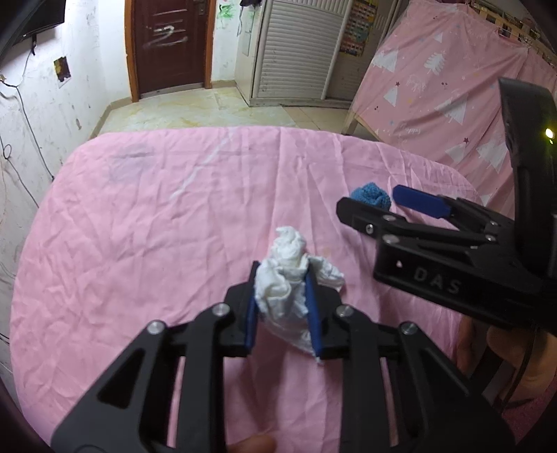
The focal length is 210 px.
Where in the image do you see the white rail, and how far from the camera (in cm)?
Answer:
I can't spot any white rail.
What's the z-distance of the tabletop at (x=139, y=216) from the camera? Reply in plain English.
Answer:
That's 13.0 cm.
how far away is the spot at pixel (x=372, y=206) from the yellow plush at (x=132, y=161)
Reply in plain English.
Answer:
I don't see the yellow plush anywhere in the frame.
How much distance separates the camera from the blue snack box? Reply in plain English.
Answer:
I'd need a view that shows the blue snack box, and this one doesn't.
